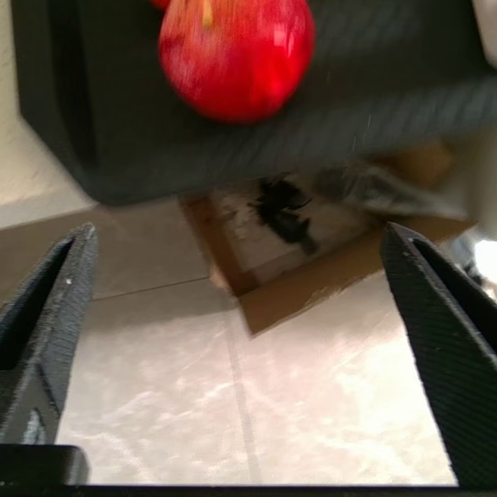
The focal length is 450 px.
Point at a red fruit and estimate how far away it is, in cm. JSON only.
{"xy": [237, 43], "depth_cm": 21.2}
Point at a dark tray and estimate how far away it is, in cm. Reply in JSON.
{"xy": [403, 87], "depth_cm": 26.5}
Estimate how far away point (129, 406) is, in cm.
109.5
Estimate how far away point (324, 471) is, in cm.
101.6
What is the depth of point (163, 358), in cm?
111.0
